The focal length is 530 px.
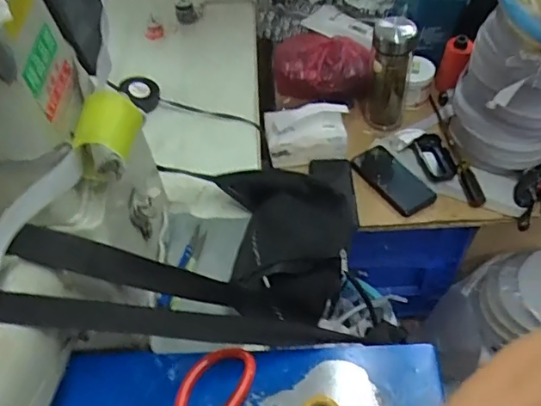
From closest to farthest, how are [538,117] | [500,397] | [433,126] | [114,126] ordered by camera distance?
[500,397]
[114,126]
[538,117]
[433,126]

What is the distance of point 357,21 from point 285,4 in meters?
0.173

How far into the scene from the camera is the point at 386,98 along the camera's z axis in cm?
106.4

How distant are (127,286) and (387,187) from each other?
84.3 centimetres

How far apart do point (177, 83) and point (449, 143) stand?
20.69 inches

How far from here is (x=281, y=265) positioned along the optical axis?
0.464 m

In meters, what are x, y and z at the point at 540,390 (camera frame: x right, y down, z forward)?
(0.167, 0.115, 0.317)

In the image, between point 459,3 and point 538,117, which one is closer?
point 538,117

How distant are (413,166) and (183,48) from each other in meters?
0.467

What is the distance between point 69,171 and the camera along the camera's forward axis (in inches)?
14.62

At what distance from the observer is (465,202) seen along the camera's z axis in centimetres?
91.2

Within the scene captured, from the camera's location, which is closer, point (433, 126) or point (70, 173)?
point (70, 173)

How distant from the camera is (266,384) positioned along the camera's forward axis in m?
0.432

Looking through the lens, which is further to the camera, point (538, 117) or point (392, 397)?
point (538, 117)

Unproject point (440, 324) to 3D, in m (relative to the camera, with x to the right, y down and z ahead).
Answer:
(0.375, 0.268, 1.141)

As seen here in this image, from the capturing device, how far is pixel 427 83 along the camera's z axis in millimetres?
1089

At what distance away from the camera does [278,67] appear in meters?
1.089

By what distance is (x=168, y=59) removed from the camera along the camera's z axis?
847mm

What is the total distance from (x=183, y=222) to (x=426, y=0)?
2.956 feet

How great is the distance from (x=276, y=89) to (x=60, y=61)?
0.769 meters

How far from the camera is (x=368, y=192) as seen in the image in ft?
3.044

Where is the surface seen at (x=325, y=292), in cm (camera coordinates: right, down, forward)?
(5.5, 9.0, 52.6)

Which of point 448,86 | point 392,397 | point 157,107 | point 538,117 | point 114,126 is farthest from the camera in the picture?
point 448,86
